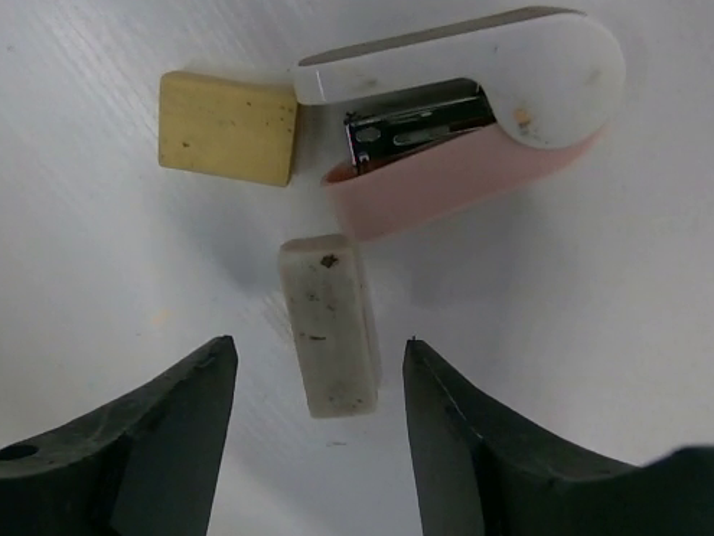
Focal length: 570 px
Query: Which is closer to the camera if you compare the point at x=468, y=146 and the point at x=230, y=268?
Result: the point at x=468, y=146
Query: what is distance of the point at x=398, y=425 to the camera
A rough figure will do. Spell it out.
Result: eighteen centimetres
Query: The point at x=150, y=490 vs the point at x=342, y=110: is the first one nearer the camera? Return a boolean.
Result: true
Query: Say the depth of the point at x=501, y=134. A rough figure will do. Spell it out.
Result: twelve centimetres
